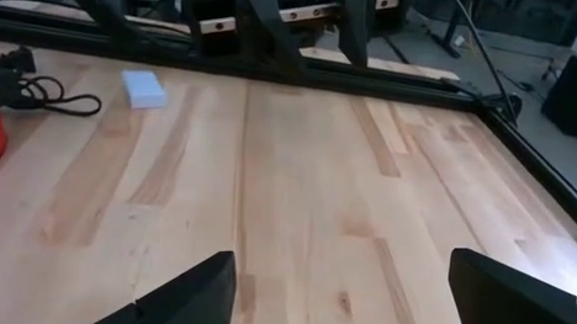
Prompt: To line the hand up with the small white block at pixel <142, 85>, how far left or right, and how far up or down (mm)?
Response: Left 199 millimetres; up 24 millimetres

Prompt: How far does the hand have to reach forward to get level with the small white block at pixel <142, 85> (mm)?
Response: About 354 millimetres

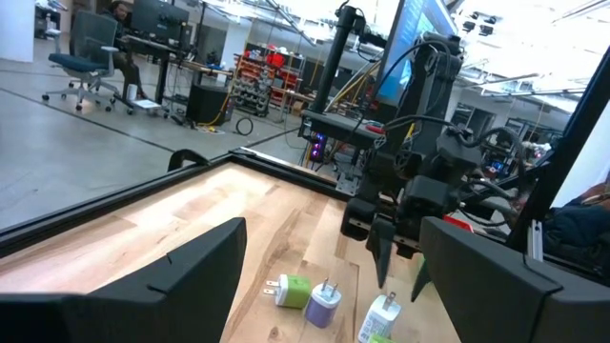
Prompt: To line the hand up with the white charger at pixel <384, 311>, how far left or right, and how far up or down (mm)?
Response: Right 70 millimetres; down 191 millimetres

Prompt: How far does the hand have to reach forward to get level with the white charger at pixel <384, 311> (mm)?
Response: About 159 millimetres

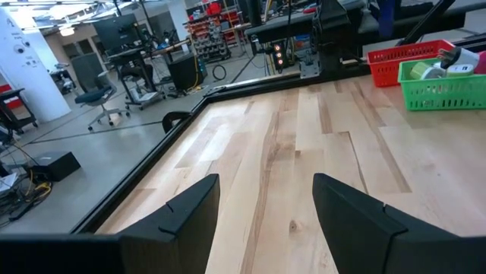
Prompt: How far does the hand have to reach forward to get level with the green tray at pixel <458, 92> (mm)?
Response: About 271 millimetres

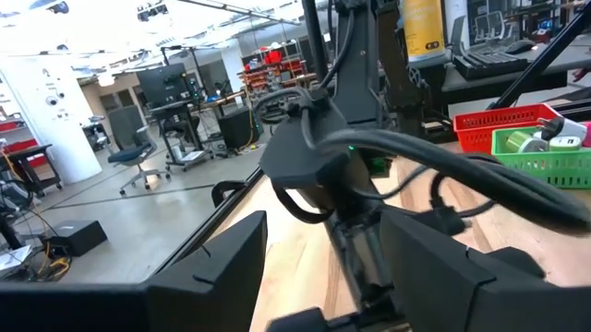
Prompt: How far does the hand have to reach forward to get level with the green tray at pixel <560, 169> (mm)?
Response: About 255 millimetres

